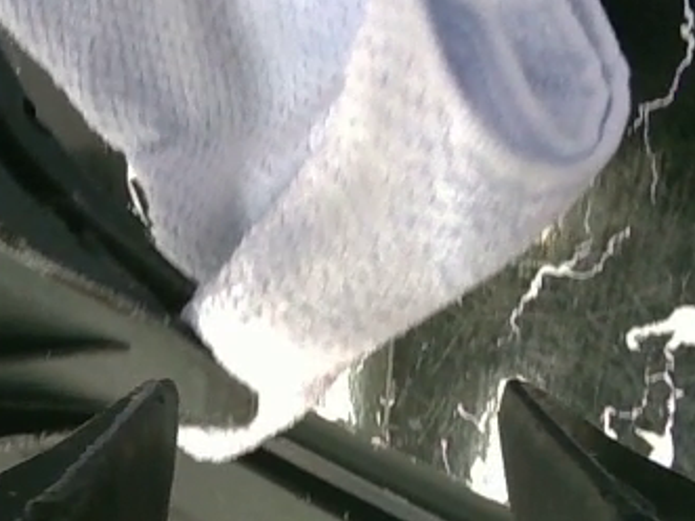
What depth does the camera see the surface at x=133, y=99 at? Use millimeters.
225 millimeters
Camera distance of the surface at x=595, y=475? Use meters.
0.098 meters
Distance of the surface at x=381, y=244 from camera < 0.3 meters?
Yes
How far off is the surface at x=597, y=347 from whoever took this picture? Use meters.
0.200 meters
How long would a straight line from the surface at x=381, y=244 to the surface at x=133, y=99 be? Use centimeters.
10.7 centimeters
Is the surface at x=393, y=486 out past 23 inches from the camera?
No
